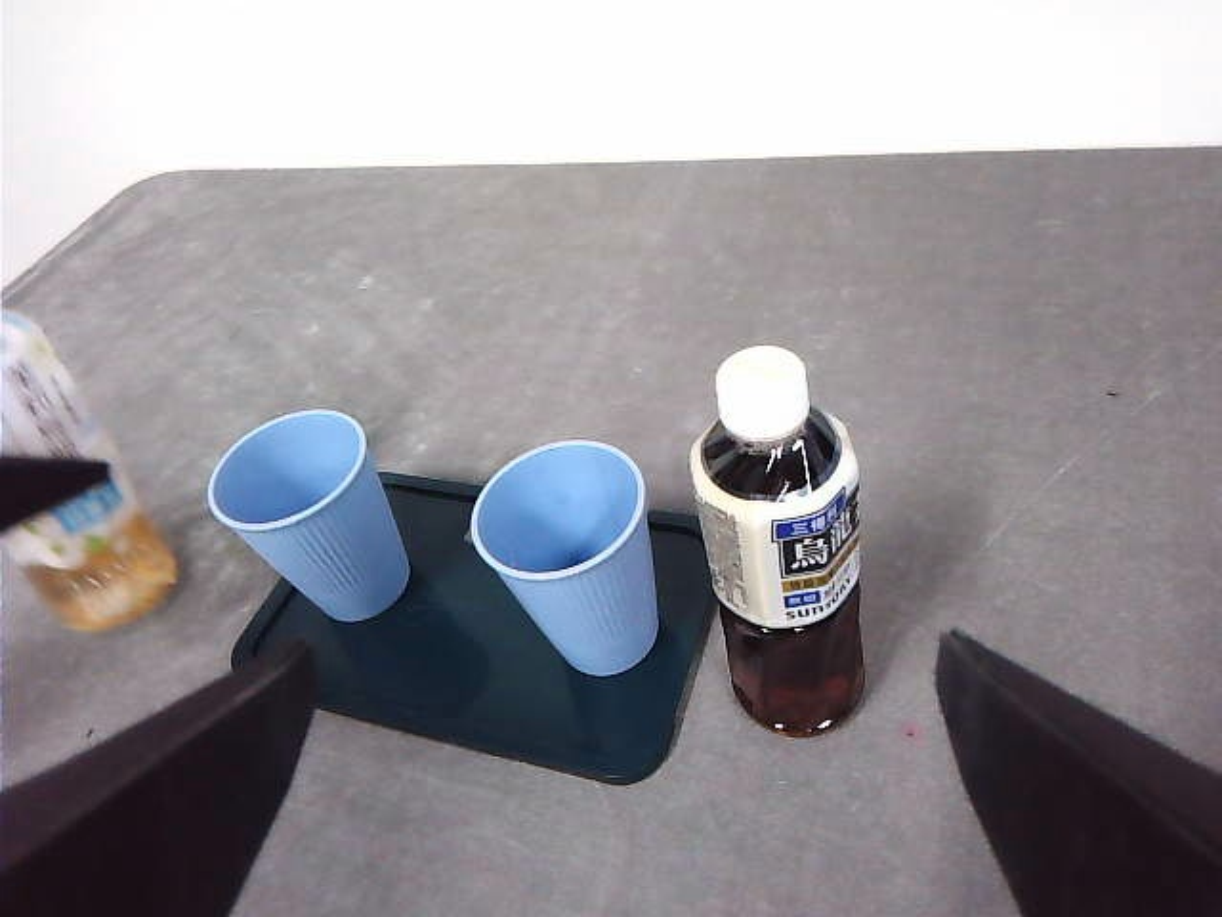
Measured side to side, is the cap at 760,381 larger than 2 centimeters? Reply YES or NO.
YES
